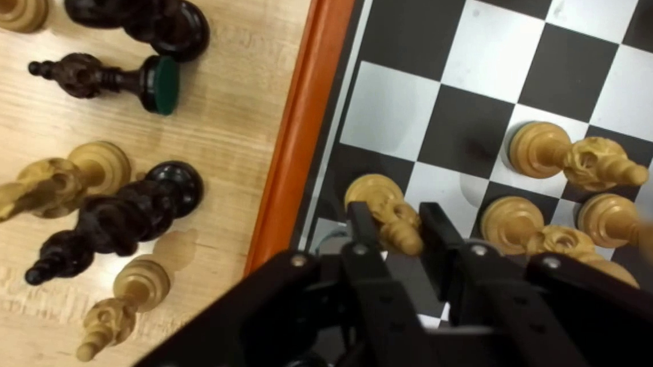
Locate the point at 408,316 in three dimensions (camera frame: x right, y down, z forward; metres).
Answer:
(0.018, 0.029, 0.090)

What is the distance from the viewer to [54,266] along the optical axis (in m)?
0.176

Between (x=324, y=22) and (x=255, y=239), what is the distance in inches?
4.59

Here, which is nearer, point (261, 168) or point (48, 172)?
point (48, 172)

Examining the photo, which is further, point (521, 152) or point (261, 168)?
point (261, 168)

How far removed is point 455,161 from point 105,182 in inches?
7.09

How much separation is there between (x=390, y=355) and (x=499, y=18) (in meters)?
0.181

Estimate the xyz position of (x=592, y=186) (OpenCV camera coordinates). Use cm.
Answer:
(10.6, 0.1, 16.9)

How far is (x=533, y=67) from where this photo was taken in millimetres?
207

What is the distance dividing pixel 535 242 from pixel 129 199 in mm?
170

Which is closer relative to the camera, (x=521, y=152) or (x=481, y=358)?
(x=481, y=358)

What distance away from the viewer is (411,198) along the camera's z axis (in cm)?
21.7

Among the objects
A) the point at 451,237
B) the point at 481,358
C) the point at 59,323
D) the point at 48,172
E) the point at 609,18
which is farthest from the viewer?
the point at 59,323

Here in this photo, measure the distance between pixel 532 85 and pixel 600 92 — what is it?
0.034 meters

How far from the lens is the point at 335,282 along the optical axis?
118 mm

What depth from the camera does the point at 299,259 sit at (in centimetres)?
11.7

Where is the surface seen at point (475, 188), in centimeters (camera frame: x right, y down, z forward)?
(7.7, 0.3, 21.7)

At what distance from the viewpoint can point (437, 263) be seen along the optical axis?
0.144m

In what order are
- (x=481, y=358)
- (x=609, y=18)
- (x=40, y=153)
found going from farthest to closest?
(x=40, y=153) > (x=609, y=18) > (x=481, y=358)

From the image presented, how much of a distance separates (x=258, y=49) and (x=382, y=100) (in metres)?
0.070

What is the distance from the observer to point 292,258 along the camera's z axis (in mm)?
118

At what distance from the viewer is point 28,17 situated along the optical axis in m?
0.200

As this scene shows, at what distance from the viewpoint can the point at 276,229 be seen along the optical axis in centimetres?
21.8
